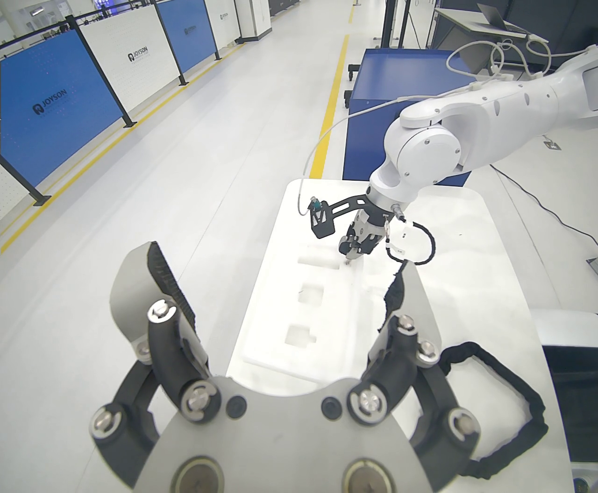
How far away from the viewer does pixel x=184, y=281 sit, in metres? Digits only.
1.284

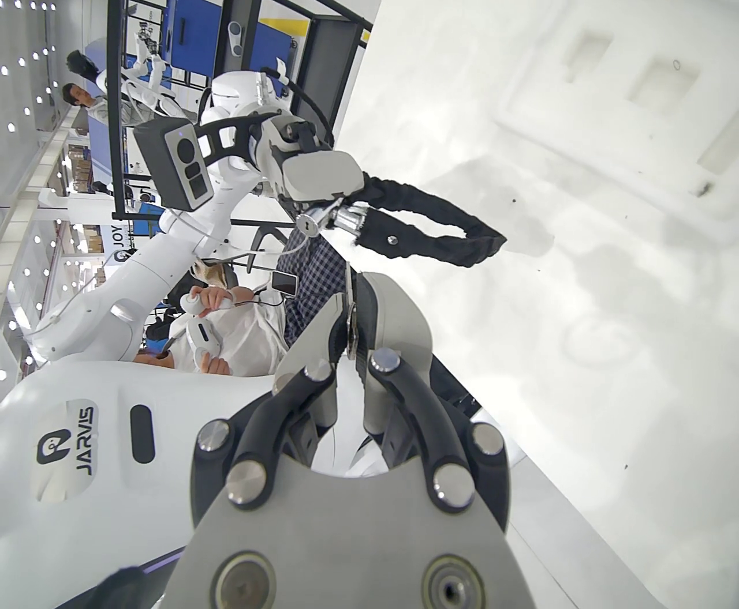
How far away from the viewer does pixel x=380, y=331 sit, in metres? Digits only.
0.103

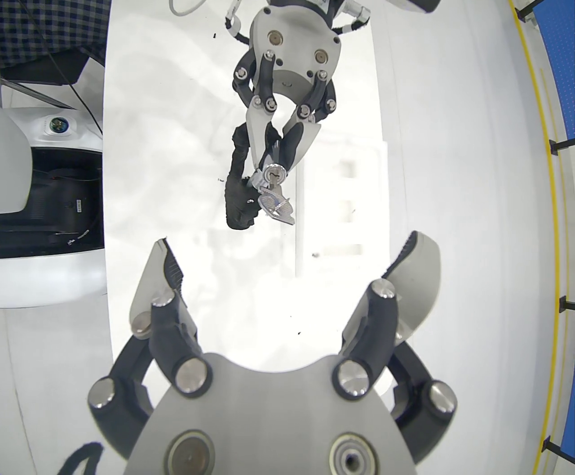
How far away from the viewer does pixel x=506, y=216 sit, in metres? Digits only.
1.509

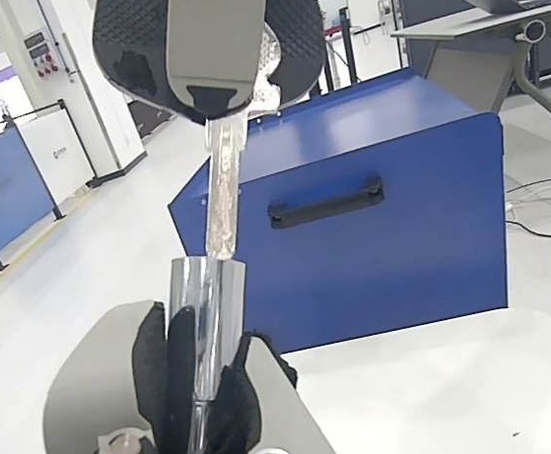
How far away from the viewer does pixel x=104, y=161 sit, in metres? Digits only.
6.469

